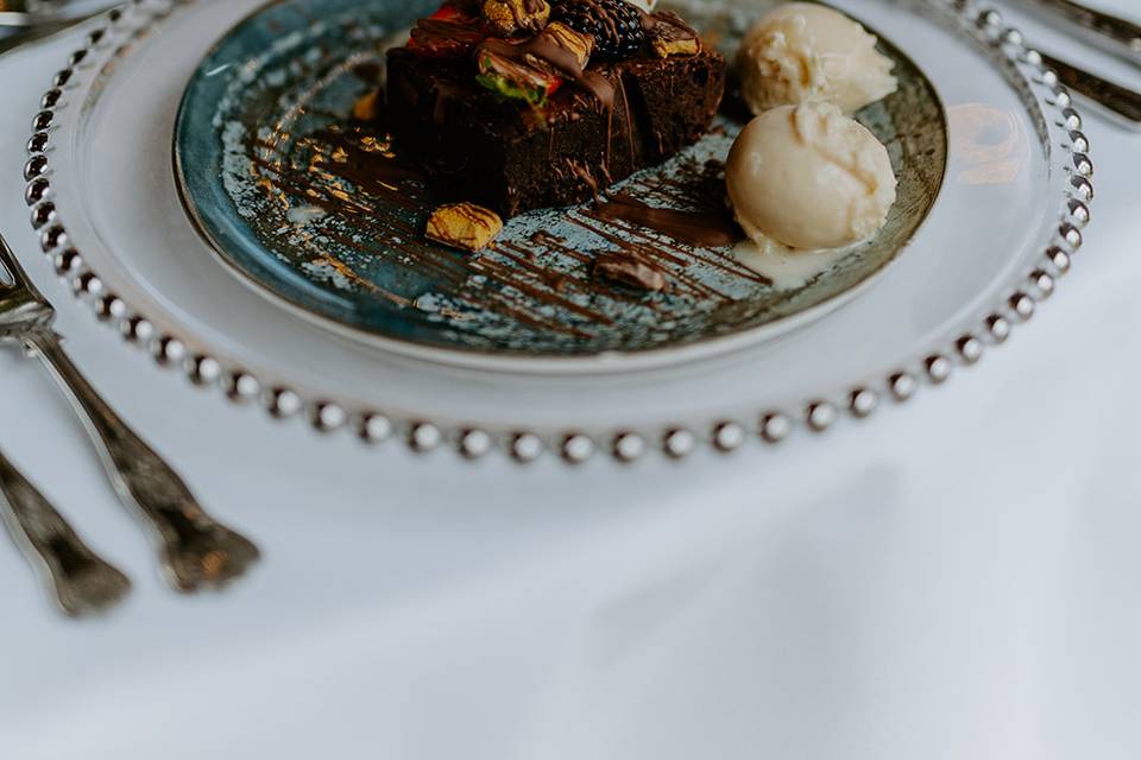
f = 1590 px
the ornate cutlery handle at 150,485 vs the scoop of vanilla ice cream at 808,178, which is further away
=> The scoop of vanilla ice cream
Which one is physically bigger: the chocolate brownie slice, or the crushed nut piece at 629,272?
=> The chocolate brownie slice
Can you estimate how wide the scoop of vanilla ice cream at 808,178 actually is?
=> 5.4 centimetres
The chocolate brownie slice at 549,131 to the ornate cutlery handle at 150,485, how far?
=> 18.4 centimetres
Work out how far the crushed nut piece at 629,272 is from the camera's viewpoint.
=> 49.2 centimetres
